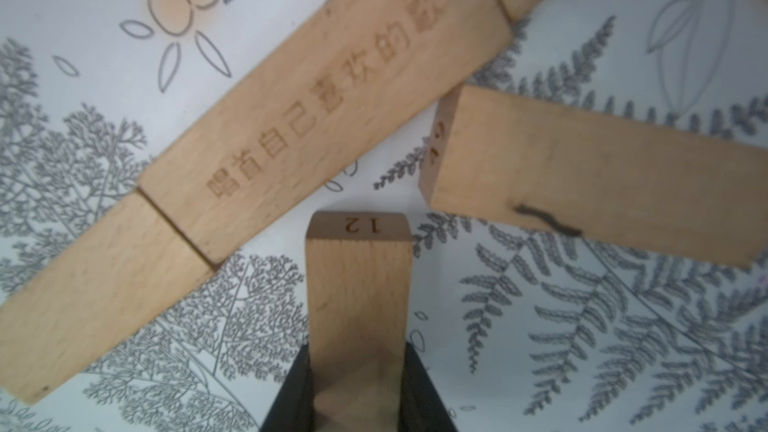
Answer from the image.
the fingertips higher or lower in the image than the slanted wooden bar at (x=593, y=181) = Lower.
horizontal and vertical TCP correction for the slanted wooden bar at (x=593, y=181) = Right by 0.050 meters / up by 0.061 meters.
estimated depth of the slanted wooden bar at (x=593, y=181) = 0.063 meters.
